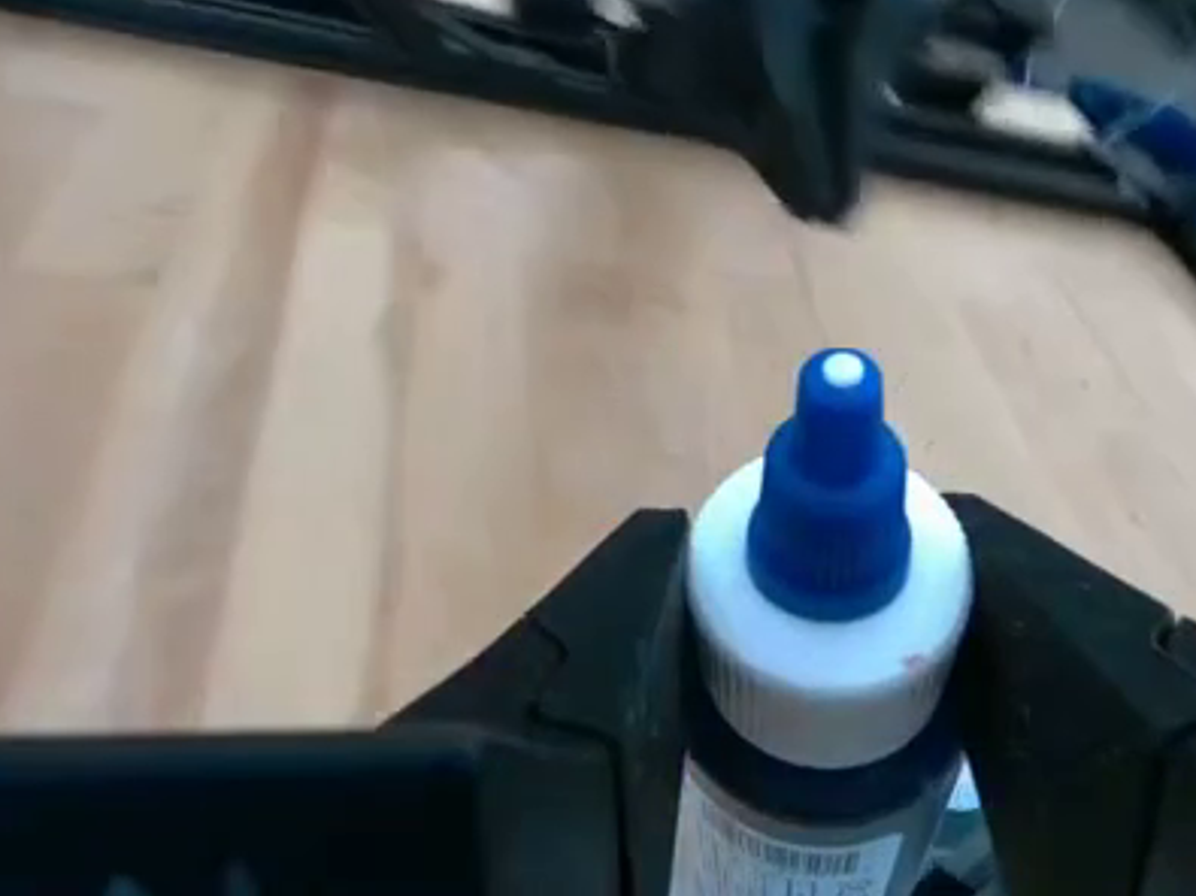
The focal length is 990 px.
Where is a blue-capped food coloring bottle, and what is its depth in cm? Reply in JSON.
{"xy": [831, 543], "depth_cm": 8.2}
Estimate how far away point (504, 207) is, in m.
0.468
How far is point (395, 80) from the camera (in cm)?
51.3
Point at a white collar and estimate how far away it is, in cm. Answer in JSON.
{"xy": [731, 609], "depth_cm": 8.7}
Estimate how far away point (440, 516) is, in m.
0.332
